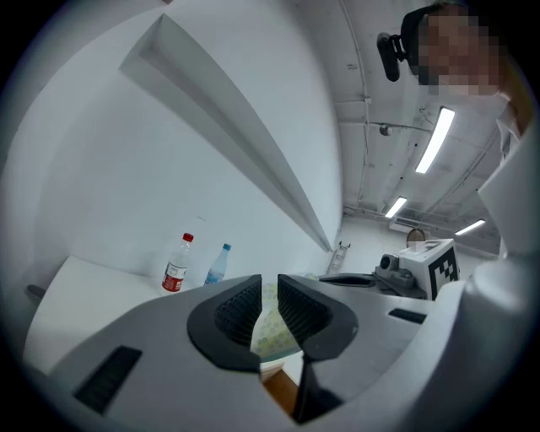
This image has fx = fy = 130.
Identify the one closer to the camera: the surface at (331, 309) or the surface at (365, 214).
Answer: The closer one is the surface at (331, 309).
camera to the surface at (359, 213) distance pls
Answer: 156.4 inches or so.
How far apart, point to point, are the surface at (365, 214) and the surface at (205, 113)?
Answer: That's roughly 199.2 inches.
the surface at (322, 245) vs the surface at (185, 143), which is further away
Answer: Probably the surface at (322, 245).
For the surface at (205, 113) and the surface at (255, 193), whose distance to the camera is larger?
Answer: The surface at (255, 193) sits farther back.
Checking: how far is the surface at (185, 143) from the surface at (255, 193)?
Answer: Estimated: 16.8 inches.
